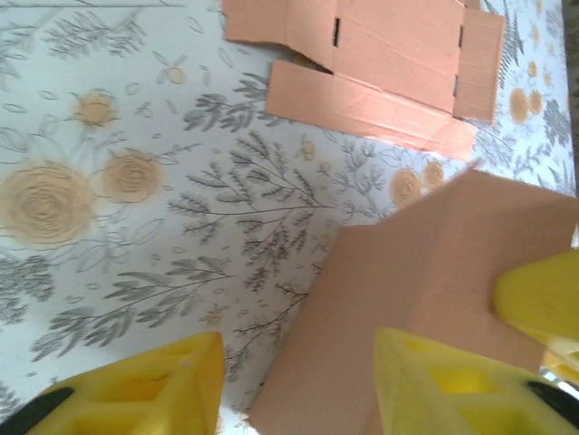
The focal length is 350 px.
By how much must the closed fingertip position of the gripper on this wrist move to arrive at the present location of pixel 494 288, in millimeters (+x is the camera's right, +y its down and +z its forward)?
(66, -11, 23)

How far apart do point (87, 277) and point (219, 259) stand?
0.239 feet

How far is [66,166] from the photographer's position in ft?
0.582

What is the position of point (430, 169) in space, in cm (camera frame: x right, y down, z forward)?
(12.8, -4.6, 32.7)

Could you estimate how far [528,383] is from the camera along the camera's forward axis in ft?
0.204

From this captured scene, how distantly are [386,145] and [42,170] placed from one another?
0.241 meters

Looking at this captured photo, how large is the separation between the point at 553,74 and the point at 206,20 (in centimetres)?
45.9

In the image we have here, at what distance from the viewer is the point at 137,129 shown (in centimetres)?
19.5

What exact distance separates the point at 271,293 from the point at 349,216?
0.086 meters

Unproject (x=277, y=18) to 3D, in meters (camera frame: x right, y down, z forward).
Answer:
(-0.009, -0.121, 0.213)

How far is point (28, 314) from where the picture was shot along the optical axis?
0.562ft

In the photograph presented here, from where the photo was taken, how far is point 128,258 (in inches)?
7.65

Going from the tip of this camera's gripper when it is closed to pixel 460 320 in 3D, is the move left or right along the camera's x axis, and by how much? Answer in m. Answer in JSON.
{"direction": "right", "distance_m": 0.053}

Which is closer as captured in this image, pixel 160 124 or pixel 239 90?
pixel 160 124

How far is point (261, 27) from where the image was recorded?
214mm

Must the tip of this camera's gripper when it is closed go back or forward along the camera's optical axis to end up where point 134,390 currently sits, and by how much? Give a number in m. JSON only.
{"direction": "back", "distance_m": 0.021}

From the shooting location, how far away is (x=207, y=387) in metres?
0.079

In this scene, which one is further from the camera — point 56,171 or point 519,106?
point 519,106

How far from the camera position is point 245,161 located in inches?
9.03

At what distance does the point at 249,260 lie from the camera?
233 millimetres

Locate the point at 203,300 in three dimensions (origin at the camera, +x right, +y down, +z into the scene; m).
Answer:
(-0.055, 0.051, 0.218)

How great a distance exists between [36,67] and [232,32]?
10.8 centimetres

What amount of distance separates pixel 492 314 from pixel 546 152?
438 millimetres

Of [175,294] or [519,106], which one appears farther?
[519,106]

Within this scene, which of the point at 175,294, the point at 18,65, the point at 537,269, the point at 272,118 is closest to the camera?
the point at 537,269

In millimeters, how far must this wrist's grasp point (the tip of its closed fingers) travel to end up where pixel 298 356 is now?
126

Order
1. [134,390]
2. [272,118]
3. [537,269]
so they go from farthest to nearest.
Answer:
[272,118] → [537,269] → [134,390]
